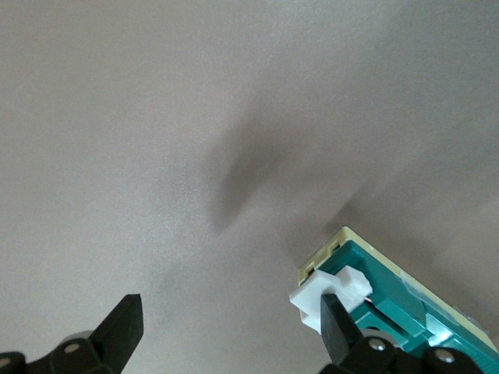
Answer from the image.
[request] What's the planar correction from the current tool axis to the white lever @ x=327, y=290?
[reply] Right: 1.9 in, up: 0.5 in.
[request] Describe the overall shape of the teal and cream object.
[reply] It looks boxy, with straight edges and squared corners.
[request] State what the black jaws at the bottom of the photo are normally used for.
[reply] They are normally used for gripping and holding objects.
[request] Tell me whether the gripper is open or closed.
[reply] The gripper is open.
